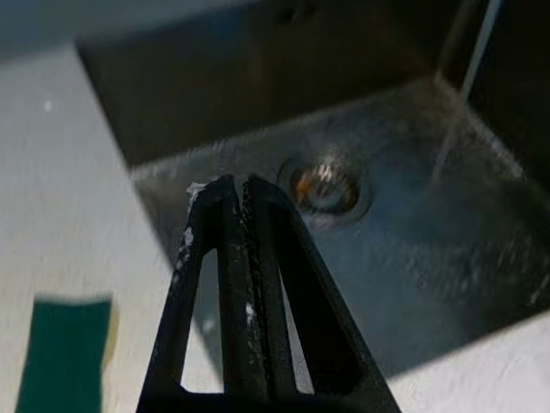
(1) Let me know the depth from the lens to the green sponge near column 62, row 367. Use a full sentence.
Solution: The scene depth at the green sponge near column 62, row 367 is 41cm.
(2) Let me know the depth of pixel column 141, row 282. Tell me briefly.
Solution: The scene depth at pixel column 141, row 282 is 47cm.
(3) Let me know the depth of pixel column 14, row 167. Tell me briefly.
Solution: The scene depth at pixel column 14, row 167 is 52cm.
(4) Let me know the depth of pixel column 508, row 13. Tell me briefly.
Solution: The scene depth at pixel column 508, row 13 is 77cm.
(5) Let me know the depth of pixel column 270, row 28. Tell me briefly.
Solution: The scene depth at pixel column 270, row 28 is 70cm.
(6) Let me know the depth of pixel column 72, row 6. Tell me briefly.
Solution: The scene depth at pixel column 72, row 6 is 65cm.
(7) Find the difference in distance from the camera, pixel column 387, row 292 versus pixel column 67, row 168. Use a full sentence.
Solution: Measured from the camera, pixel column 387, row 292 sits behind pixel column 67, row 168 by 18cm.
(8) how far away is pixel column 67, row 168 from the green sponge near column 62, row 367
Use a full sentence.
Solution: The vector from the green sponge near column 62, row 367 to pixel column 67, row 168 has a length of 19cm.
